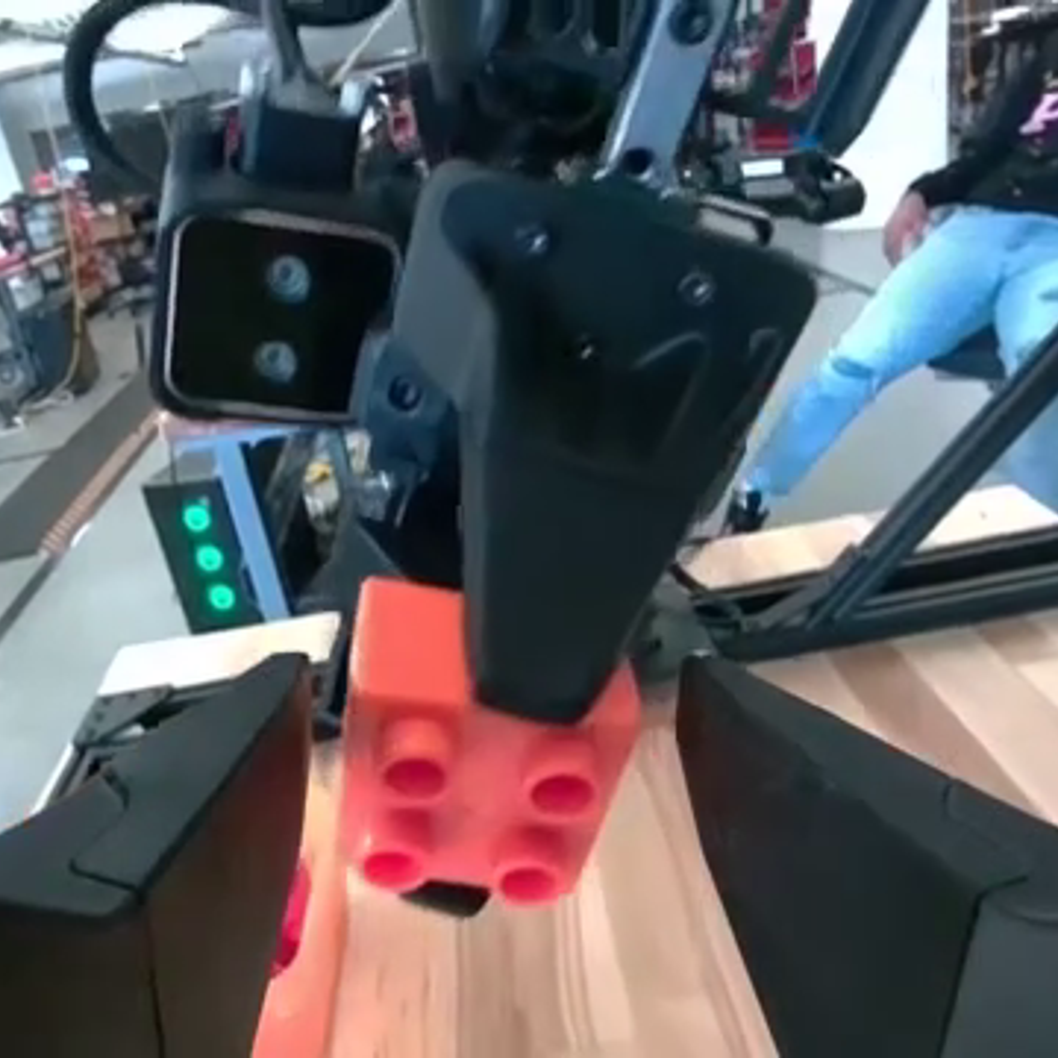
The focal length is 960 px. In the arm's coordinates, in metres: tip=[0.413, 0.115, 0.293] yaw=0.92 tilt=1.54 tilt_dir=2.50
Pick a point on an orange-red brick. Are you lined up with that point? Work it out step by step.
Orange-red brick: at (462, 756)
Where the gripper would land if lowered straight down: (534, 802)
Offset right in the picture: about -0.008 m
Offset up in the picture: about 0.008 m
Picture right, in the arm's axes = (cos(yaw), sin(yaw)) = (cos(0.92), sin(0.92)) = (0.606, 0.796)
Picture up, in the arm's axes = (-sin(yaw), cos(yaw)) = (-0.796, 0.606)
Move = offset right * picture right + offset up * picture up = -0.008 * (0.606, 0.796) + 0.008 * (-0.796, 0.606) = (-0.011, -0.002) m
Goal = tip + move = (0.413, 0.115) + (-0.011, -0.002) = (0.402, 0.113) m
Distance to move = sqrt((-0.011)^2 + (-0.002)^2) = 0.011 m
Lined up (within 0.02 m)? 0.011 < 0.02, so yes
